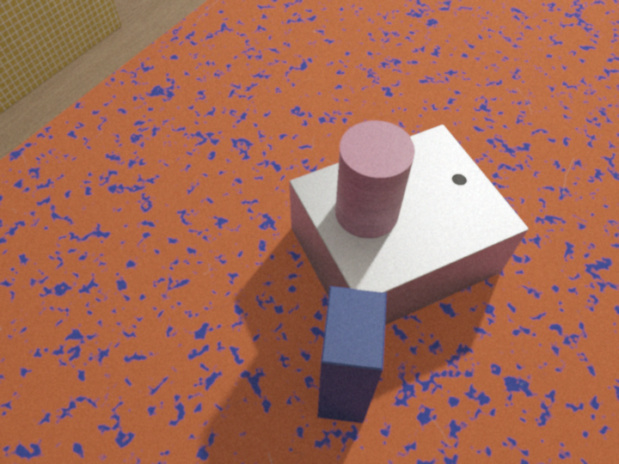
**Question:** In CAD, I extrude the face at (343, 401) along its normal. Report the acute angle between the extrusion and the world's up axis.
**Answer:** About 90 deg

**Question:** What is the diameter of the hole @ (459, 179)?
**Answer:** About 11 millimetres

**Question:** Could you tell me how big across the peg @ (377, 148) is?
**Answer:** About 42 millimetres

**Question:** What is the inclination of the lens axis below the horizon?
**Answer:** About 57 deg

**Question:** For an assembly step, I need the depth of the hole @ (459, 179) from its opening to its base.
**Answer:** About 9 millimetres

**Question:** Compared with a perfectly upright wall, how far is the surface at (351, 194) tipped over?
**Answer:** About 0 deg

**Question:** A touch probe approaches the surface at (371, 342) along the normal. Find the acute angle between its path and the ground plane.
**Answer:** About 90 deg

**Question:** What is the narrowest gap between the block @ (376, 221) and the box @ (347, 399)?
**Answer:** About 13 millimetres

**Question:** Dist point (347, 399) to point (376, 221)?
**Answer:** About 104 millimetres

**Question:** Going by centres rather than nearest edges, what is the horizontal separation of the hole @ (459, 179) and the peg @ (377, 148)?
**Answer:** About 69 millimetres

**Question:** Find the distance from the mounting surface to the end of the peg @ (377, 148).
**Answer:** About 61 millimetres

